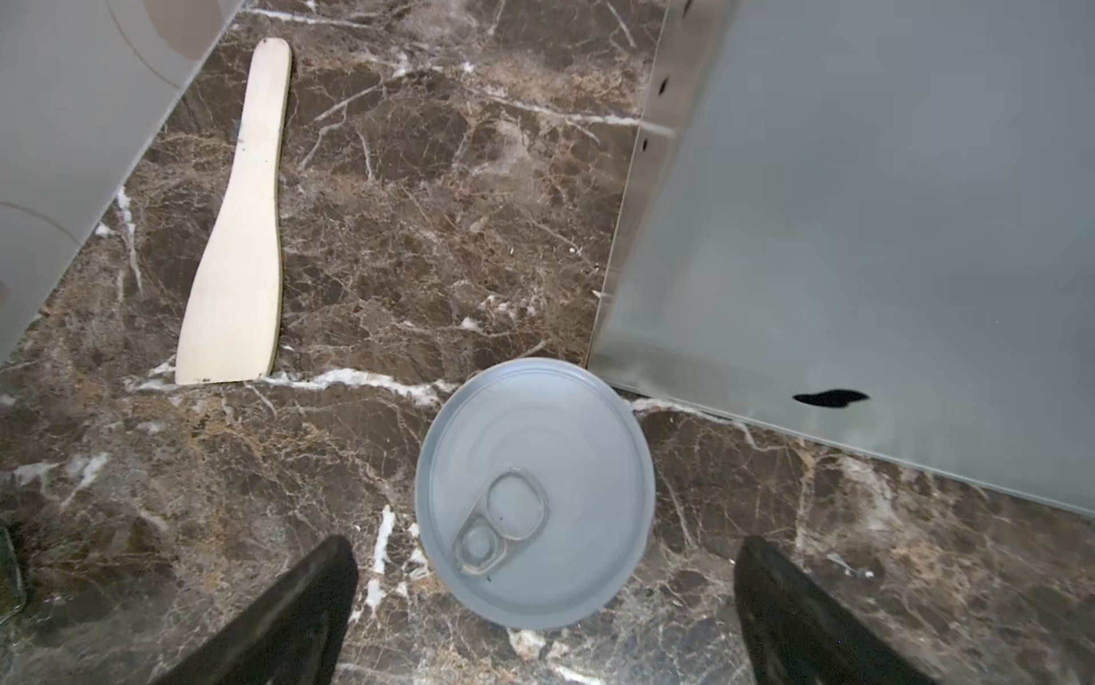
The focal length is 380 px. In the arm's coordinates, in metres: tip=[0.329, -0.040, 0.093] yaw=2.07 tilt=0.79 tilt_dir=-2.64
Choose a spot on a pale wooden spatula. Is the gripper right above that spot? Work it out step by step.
Pale wooden spatula: pixel (234, 307)
Going straight down, the gripper lands at: (540, 548)
Offset right in the image ≈ -0.160 m
Offset up in the image ≈ 0.099 m
Image right, in the arm's axes = (cos(yaw), sin(yaw)) = (cos(2.07), sin(2.07)) = (-0.479, 0.878)
Image up, in the arm's axes = (-sin(yaw), cos(yaw)) = (-0.878, -0.479)
Move = offset right × image right + offset up × image up = -0.160 × (-0.479, 0.878) + 0.099 × (-0.878, -0.479) = (-0.010, -0.188) m
Goal = tip + move = (0.329, -0.040) + (-0.010, -0.188) = (0.319, -0.228) m
Length of the move = √((-0.010)² + (-0.188)²) = 0.188 m
Lined up (within 0.02 m)? 0.188 ≥ 0.02, so no
